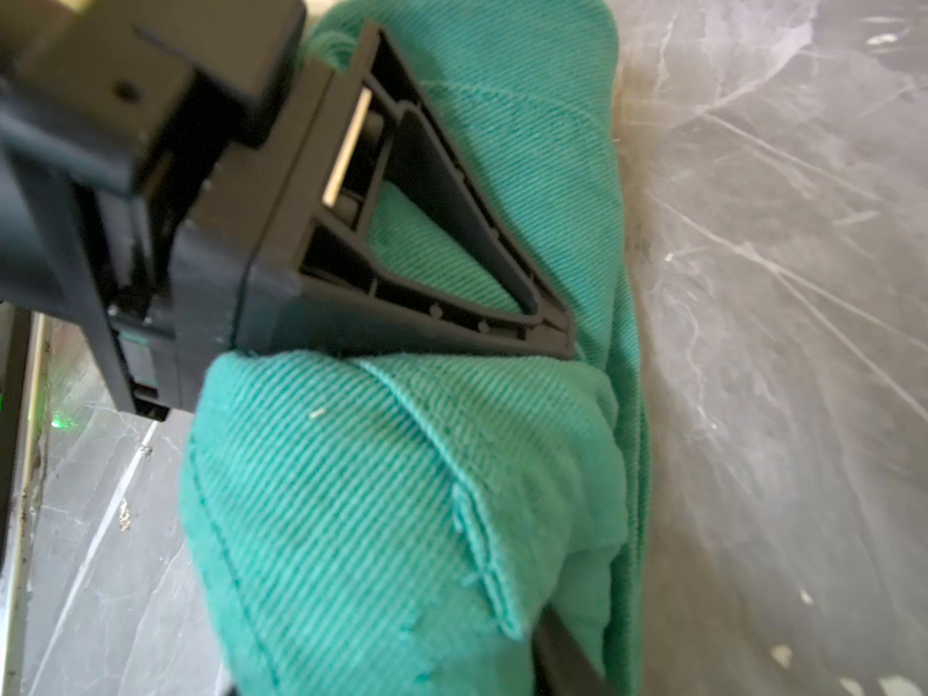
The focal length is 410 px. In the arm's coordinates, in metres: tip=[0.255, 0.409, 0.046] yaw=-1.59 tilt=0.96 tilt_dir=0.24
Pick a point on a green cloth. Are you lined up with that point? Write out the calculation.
Green cloth: pixel (408, 497)
Going straight down, the gripper lands at: (406, 605)
Gap right in the image ≈ 0.016 m
Gap up in the image ≈ 0.014 m
Image right, in the arm's axes = (cos(yaw), sin(yaw)) = (cos(-1.59), sin(-1.59)) = (-0.019, -1.000)
Image up, in the arm's axes = (-sin(yaw), cos(yaw)) = (1.000, -0.019)
Move = gap right · image right + gap up · image up = 0.016 · (-0.019, -1.000) + 0.014 · (1.000, -0.019) = (0.014, -0.016) m
Target = tip + move = (0.255, 0.409) + (0.014, -0.016) = (0.269, 0.393) m
Distance to move = √(0.014² + (-0.016)²) = 0.021 m
Lined up (within 0.02 m)? 0.021 ≥ 0.02, so no
